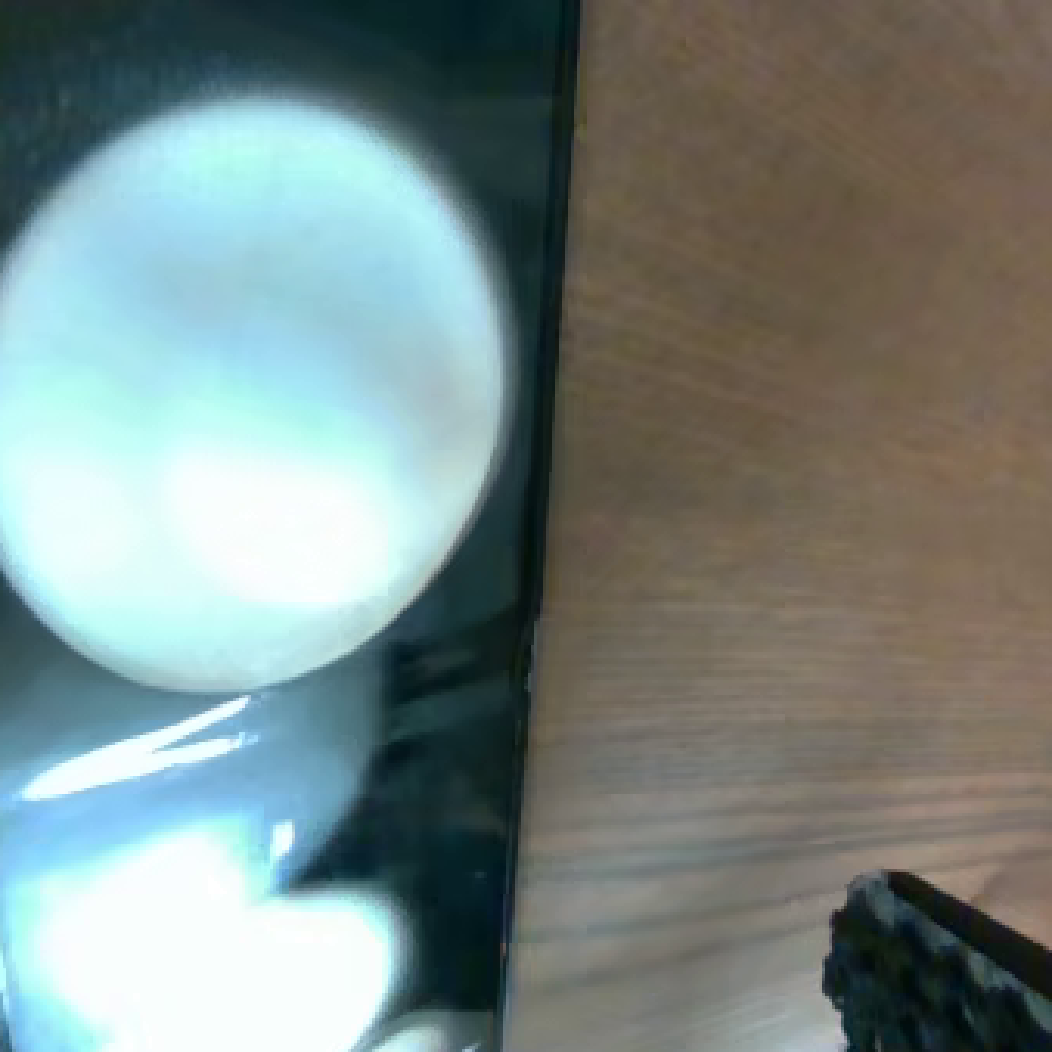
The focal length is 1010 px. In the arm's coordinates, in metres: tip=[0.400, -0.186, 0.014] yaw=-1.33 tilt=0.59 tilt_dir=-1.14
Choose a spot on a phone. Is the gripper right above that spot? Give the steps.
Phone: at (224, 854)
Going straight down, the gripper lands at: (268, 800)
Offset right in the image: about -0.005 m
Offset up in the image: about -0.005 m
Image right, in the arm's axes = (cos(yaw), sin(yaw)) = (cos(-1.33), sin(-1.33)) = (0.238, -0.971)
Image up, in the arm's axes = (-sin(yaw), cos(yaw)) = (0.971, 0.238)
Move = offset right * image right + offset up * image up = -0.005 * (0.238, -0.971) + (-0.005) * (0.971, 0.238) = (-0.006, 0.004) m
New position = tip + move = (0.400, -0.186) + (-0.006, 0.004) = (0.394, -0.182) m
Length of the move = sqrt((-0.006)^2 + 0.004^2) = 0.007 m
Lined up (within 0.02 m)? 0.007 < 0.02, so yes
